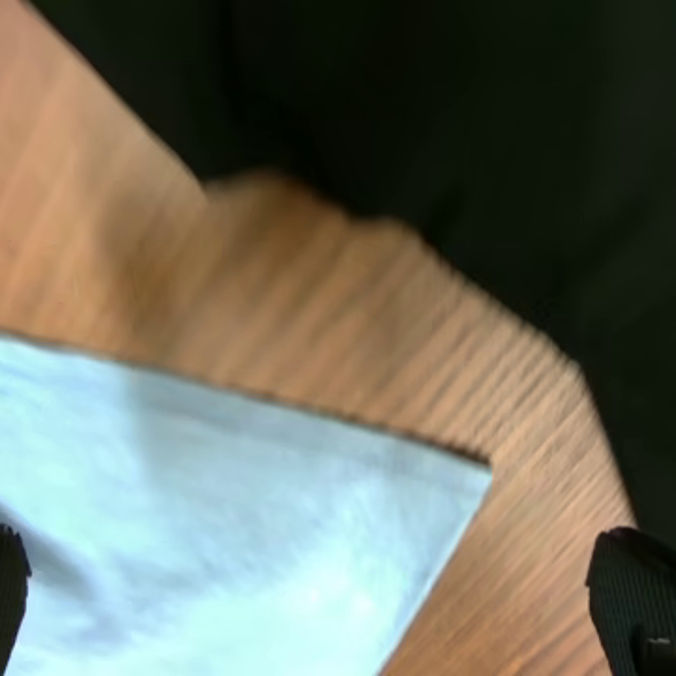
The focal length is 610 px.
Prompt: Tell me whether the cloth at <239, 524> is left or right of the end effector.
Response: left

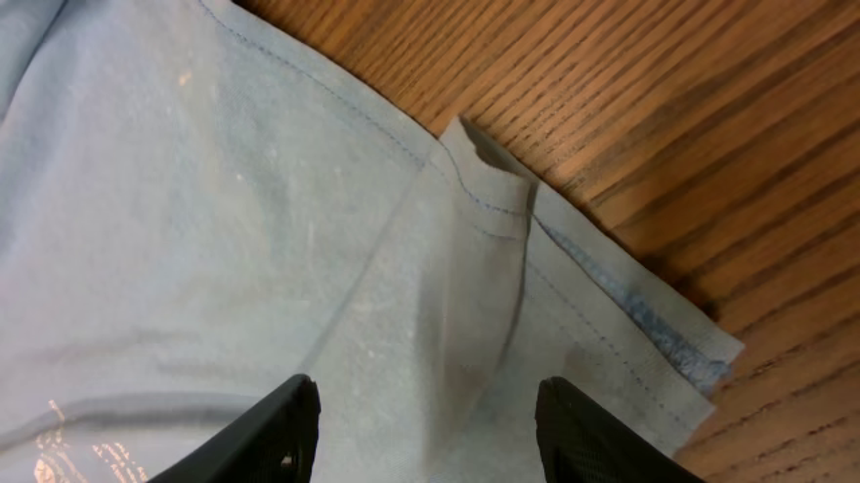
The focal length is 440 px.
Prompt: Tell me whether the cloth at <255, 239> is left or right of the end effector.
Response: left

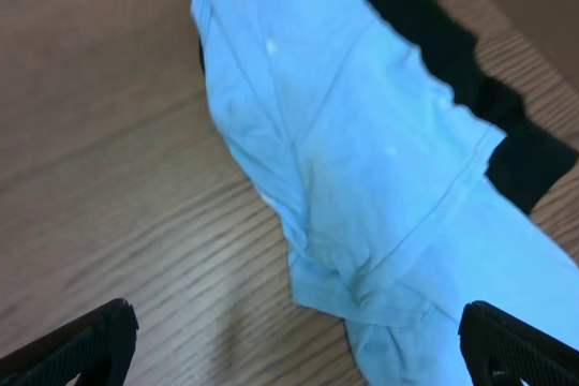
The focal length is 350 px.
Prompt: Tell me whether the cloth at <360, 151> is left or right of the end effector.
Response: right

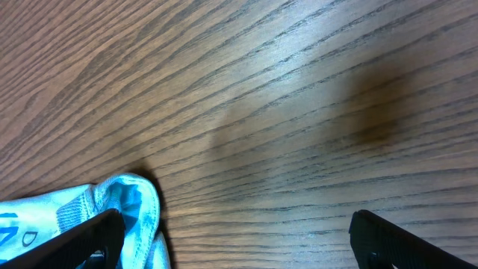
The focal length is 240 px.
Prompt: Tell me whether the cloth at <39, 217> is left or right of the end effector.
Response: left

